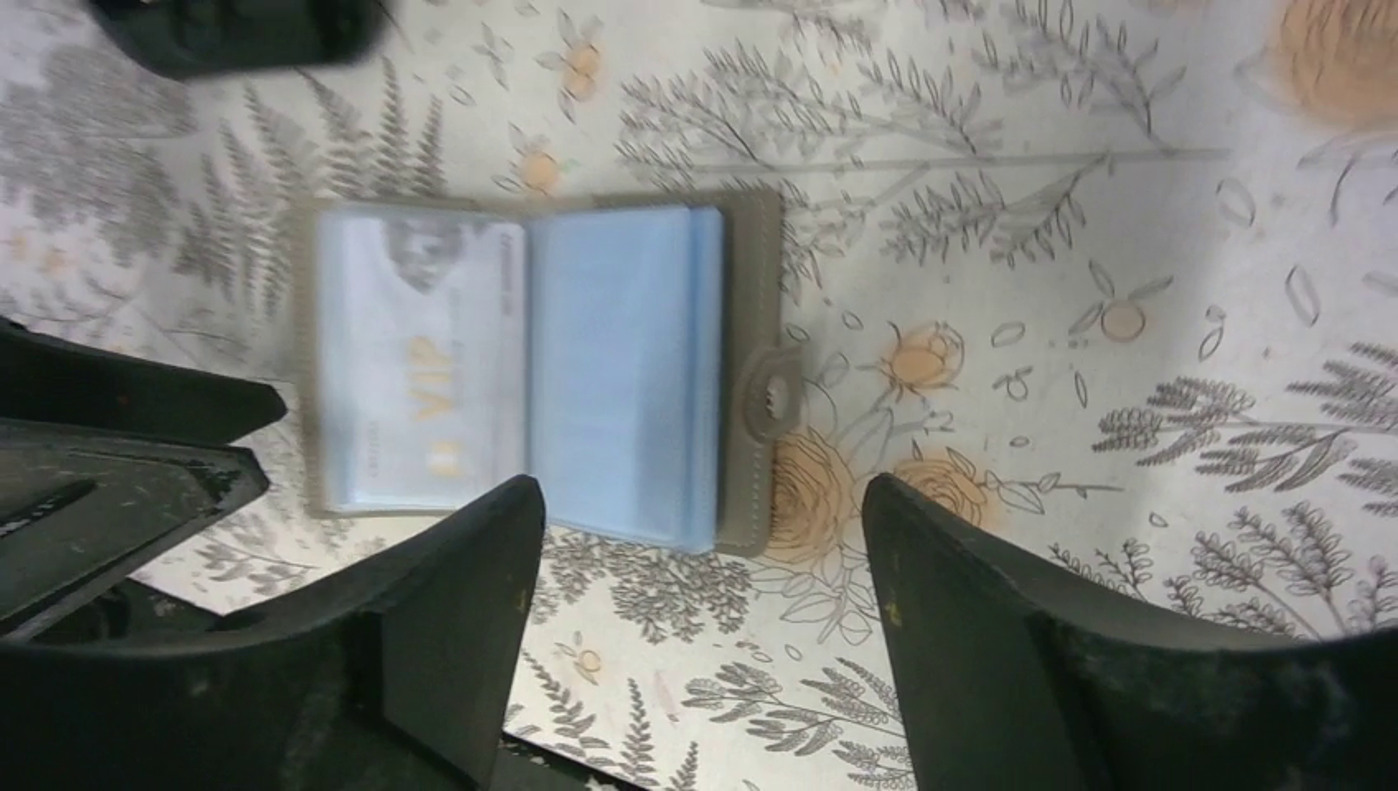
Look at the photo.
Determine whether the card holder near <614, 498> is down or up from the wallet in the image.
down

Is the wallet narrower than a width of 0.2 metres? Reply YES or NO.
YES

